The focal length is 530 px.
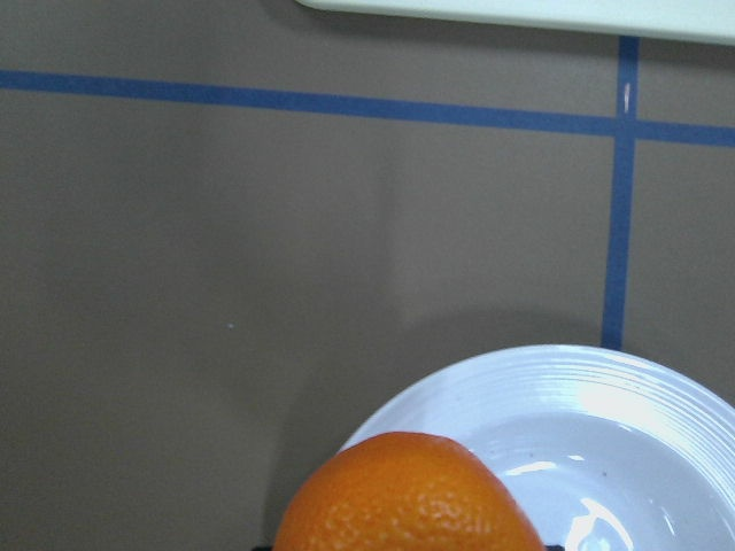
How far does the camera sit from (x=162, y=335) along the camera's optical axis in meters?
0.260

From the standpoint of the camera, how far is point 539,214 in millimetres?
260

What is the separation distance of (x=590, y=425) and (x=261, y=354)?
151mm

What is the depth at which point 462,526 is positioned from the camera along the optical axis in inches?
5.85

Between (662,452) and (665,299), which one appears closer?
(662,452)

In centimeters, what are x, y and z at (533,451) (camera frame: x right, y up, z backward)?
(7.3, -7.6, -23.4)

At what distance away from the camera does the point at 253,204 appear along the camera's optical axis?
26.4cm

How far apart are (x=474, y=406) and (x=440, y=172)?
0.373ft

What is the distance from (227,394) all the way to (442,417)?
10.4 cm

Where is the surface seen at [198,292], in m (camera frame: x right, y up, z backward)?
(-0.083, -0.007, -0.261)

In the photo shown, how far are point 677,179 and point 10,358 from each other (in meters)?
0.338

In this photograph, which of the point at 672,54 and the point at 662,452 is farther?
the point at 672,54

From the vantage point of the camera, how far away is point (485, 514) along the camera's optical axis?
0.502 feet

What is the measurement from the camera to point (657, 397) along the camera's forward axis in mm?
219

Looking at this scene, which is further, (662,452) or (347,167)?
(347,167)

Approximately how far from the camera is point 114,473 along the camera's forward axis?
255 millimetres

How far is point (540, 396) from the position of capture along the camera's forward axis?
0.223 m

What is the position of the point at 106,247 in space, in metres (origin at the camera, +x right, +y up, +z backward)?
(-0.130, 0.015, -0.265)

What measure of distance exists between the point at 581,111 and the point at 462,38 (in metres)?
0.070

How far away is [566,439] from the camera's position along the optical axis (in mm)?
230

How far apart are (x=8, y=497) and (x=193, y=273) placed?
0.139 m
